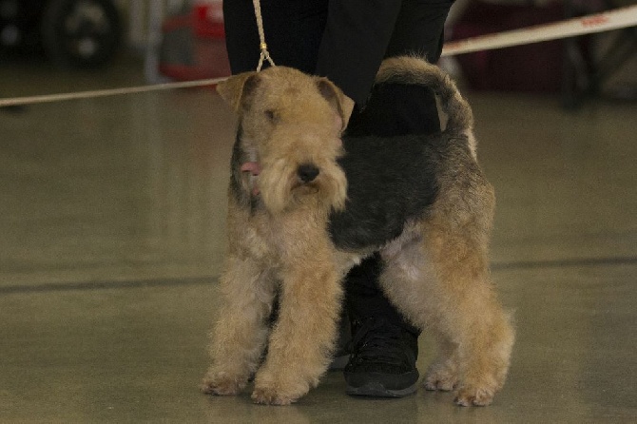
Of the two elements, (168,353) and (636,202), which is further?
(636,202)

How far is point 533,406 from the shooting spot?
198 inches

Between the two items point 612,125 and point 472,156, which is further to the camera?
point 612,125

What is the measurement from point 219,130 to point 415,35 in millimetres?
7709

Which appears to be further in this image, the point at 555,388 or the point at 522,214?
the point at 522,214

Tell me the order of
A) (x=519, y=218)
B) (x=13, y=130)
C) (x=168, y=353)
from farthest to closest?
(x=13, y=130) → (x=519, y=218) → (x=168, y=353)

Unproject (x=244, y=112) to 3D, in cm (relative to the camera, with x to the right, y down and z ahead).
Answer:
(-16, -21, 479)

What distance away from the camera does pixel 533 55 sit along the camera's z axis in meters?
15.6

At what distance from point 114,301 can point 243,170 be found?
80.4 inches

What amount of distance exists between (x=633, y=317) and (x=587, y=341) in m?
0.52

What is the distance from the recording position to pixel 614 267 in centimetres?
762

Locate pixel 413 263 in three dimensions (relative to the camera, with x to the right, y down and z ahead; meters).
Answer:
(0.23, 0.12, 5.27)

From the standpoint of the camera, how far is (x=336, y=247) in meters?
4.94

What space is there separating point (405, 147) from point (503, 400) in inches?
24.6

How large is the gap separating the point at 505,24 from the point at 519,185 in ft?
17.7

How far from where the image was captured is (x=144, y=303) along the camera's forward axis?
6.71 metres

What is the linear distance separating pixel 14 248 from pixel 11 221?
804mm

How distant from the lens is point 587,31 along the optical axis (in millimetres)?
7654

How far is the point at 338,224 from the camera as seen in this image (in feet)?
16.2

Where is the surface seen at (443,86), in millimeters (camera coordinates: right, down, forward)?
(299, -299, 5296)

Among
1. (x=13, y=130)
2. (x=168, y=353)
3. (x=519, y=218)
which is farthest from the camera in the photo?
(x=13, y=130)

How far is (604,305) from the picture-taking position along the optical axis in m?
6.73

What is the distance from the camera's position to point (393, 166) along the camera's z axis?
16.6ft
